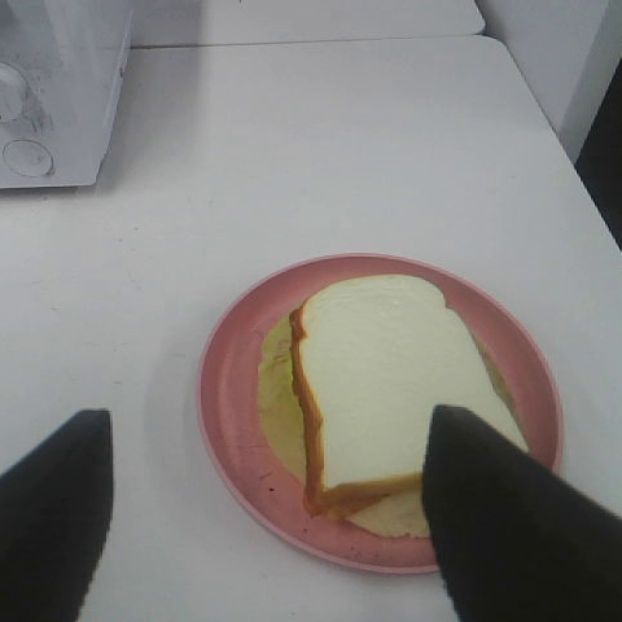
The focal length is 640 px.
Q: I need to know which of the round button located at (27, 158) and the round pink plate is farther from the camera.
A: the round button
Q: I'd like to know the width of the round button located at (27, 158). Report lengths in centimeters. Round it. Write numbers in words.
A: four centimetres
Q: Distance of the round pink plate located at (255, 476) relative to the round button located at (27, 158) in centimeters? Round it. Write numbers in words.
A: thirty centimetres
